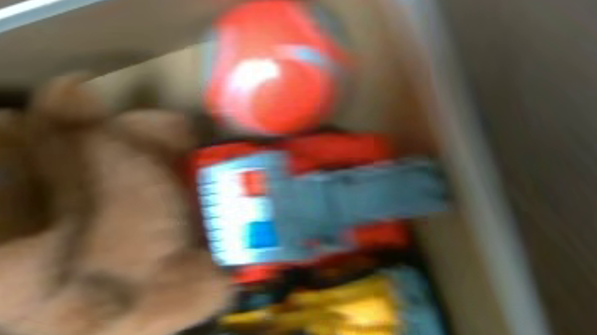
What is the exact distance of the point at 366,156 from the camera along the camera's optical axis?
0.218m

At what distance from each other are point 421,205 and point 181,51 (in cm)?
13.8

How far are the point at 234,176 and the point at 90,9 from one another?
74mm

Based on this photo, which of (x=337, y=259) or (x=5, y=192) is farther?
(x=337, y=259)

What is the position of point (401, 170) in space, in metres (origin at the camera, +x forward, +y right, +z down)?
(0.199, 0.035, 0.001)

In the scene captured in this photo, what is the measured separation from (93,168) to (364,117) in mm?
110

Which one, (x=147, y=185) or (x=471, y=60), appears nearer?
(x=147, y=185)

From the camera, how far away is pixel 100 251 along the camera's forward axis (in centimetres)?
17.6

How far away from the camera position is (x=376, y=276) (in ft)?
0.683

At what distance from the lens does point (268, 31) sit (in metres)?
0.213

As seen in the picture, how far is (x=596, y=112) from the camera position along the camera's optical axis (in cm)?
33.1

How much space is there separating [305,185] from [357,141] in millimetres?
37

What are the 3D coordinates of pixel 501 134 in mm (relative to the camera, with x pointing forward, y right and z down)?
(313, 105, -17)

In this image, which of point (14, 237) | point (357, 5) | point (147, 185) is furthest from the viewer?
point (357, 5)

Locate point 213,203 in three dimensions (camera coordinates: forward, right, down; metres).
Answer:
(0.195, -0.031, 0.013)

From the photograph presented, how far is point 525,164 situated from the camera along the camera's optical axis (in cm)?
31.6

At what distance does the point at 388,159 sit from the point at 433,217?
0.028 metres

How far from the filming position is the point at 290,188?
0.195m

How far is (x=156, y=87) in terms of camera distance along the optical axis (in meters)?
0.259

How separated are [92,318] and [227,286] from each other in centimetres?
4.9

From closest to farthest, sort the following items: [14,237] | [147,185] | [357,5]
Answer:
[14,237]
[147,185]
[357,5]

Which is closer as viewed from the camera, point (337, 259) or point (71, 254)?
point (71, 254)

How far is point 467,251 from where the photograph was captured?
0.207 meters
